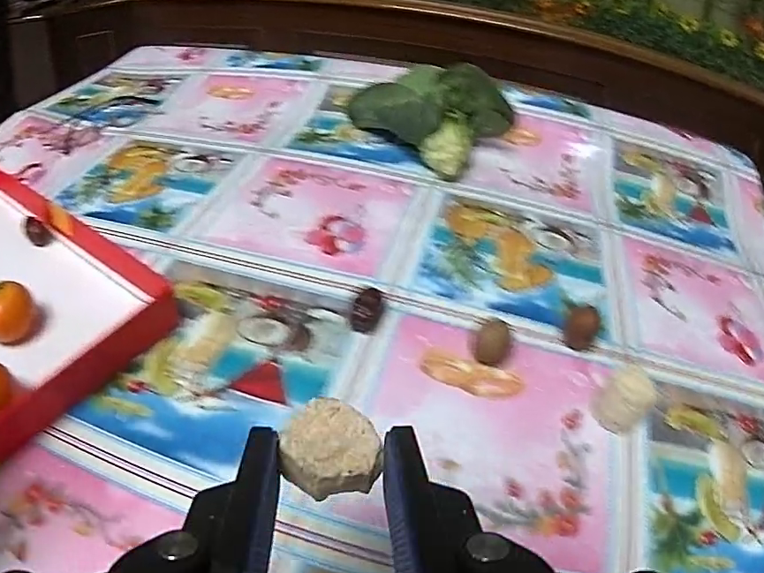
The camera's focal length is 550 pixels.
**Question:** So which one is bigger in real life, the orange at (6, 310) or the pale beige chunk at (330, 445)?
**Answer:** The orange

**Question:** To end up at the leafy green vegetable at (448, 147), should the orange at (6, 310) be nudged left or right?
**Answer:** Right

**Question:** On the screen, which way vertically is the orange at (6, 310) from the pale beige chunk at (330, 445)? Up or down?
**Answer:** Up

